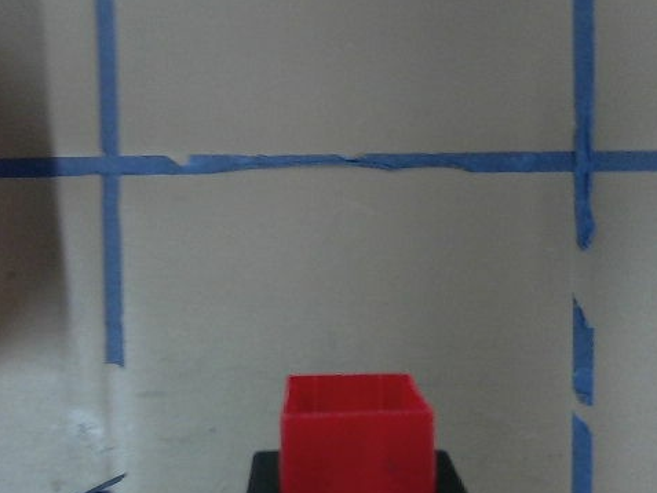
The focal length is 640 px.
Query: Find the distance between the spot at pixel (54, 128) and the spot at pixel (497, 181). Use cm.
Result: Roughly 22.7 cm.
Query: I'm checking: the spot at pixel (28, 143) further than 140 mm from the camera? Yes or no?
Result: Yes.
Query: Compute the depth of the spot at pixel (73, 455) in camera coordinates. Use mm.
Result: Roughly 336 mm.
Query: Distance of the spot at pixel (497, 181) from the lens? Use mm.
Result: Roughly 319 mm.
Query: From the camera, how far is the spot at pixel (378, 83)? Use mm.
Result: Roughly 320 mm.
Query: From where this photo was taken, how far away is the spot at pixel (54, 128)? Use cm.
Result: Roughly 32.8 cm.
